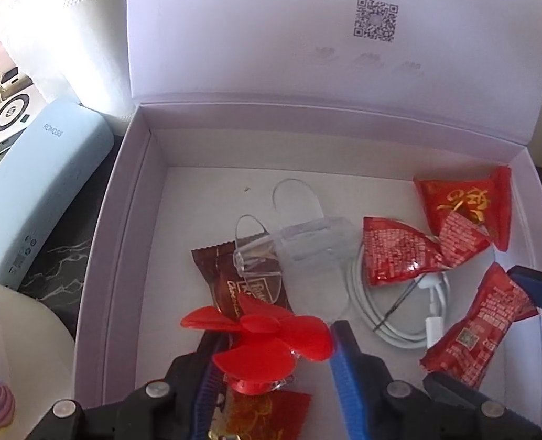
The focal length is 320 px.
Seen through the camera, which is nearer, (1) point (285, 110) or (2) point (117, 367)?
(2) point (117, 367)

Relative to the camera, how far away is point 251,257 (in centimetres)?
15.6

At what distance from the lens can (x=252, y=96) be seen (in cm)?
13.9

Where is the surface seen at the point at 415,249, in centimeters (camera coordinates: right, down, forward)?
(6.9, 1.3, 14.3)

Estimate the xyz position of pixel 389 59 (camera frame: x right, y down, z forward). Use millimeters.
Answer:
(52, -72, 124)

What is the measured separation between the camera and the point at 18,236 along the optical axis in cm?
14.3

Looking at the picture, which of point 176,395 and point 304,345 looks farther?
point 304,345

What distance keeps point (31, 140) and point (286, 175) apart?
17.4 centimetres

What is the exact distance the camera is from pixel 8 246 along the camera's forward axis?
13.9 centimetres

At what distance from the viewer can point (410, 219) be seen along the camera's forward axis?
17.6 centimetres

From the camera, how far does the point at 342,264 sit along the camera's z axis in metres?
0.163

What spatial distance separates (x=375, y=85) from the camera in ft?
0.434

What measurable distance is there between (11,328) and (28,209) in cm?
9.0

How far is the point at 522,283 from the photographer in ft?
0.348

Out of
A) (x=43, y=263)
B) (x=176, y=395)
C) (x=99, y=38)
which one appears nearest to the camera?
(x=176, y=395)

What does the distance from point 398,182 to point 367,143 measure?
0.138 feet

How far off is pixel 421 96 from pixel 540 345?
0.472ft

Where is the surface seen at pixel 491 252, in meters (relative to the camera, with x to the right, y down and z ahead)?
(0.139, 0.019, 0.168)

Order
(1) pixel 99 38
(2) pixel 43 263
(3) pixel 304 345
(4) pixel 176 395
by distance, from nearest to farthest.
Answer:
(4) pixel 176 395, (3) pixel 304 345, (1) pixel 99 38, (2) pixel 43 263

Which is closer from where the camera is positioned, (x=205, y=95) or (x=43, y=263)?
(x=205, y=95)

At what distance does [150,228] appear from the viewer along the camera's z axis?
16.4cm

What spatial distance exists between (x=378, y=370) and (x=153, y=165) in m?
0.144

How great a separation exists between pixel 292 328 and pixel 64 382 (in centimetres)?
9.9
